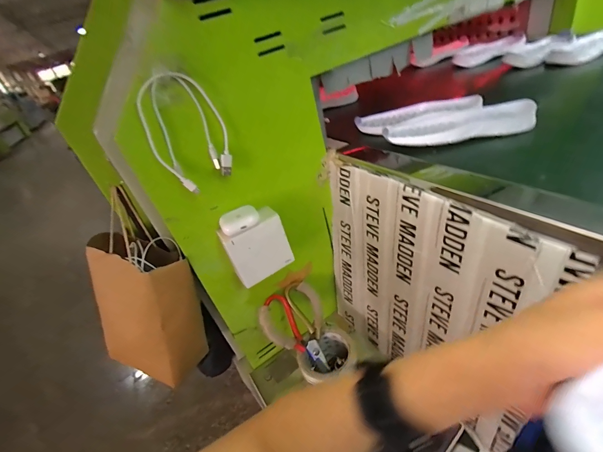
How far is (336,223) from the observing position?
0.535 m

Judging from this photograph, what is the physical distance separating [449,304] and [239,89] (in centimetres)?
37.4

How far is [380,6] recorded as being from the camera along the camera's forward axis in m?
0.442

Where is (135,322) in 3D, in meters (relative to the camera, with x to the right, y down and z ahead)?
(-0.246, 0.143, 0.453)

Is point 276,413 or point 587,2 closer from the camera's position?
point 276,413

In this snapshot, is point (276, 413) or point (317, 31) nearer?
point (276, 413)

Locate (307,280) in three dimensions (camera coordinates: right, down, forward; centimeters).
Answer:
(1.1, 10.3, 57.5)

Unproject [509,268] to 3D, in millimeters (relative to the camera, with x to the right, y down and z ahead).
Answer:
(202, 42, 297)

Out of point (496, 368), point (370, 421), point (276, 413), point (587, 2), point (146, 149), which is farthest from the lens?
point (587, 2)

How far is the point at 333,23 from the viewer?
41.3 cm

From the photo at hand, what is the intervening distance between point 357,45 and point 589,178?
1.107 feet

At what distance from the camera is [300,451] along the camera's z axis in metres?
0.270

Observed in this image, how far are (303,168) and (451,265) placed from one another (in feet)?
0.831

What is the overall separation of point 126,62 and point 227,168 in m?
0.167

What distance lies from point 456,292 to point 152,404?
1.661 meters

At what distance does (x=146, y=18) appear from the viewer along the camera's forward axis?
352mm

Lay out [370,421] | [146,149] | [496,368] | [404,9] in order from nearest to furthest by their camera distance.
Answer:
[496,368] → [370,421] → [146,149] → [404,9]

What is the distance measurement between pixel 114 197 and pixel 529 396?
48.0 cm

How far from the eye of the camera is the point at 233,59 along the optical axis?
1.192ft

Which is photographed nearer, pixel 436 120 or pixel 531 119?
pixel 531 119

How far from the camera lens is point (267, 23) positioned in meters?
0.368

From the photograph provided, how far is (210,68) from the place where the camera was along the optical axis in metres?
0.355

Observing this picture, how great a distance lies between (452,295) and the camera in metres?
0.371
